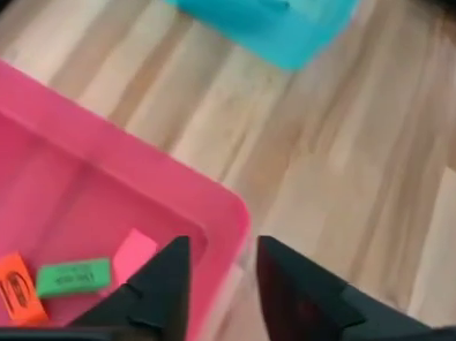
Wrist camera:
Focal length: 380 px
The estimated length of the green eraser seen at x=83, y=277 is 1.9 in.
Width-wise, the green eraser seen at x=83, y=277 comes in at 0.8 in.
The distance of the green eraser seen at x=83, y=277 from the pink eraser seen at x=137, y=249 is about 1.6 in.
